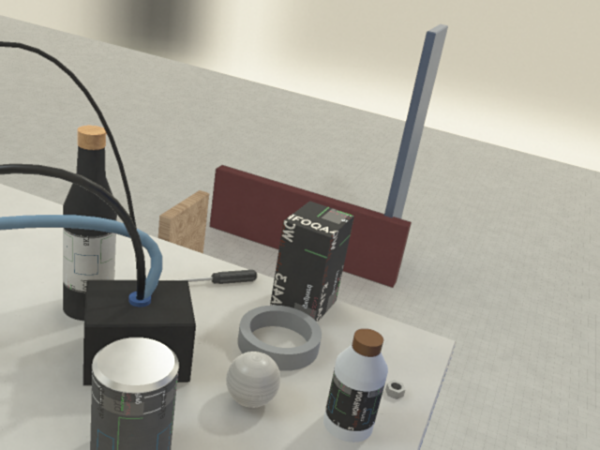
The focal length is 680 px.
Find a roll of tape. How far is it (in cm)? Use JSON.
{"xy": [284, 321], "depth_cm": 86.7}
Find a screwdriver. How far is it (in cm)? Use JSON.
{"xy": [227, 277], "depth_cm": 93.6}
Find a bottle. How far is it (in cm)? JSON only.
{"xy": [84, 244], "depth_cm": 77.4}
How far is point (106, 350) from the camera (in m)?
0.61
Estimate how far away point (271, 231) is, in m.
3.03
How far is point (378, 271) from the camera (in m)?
2.90
